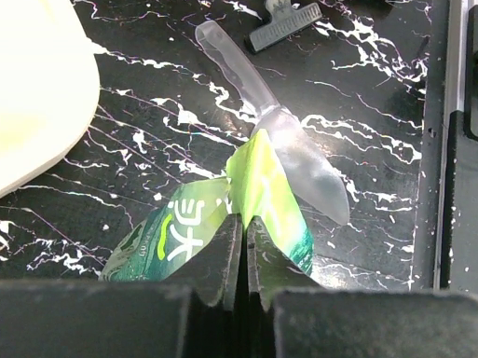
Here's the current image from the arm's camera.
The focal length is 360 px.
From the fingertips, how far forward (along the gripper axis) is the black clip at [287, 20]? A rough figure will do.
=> 30 centimetres
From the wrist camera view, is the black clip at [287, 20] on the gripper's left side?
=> nope
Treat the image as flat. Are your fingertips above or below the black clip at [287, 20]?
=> below
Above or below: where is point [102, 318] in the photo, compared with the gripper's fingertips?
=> below
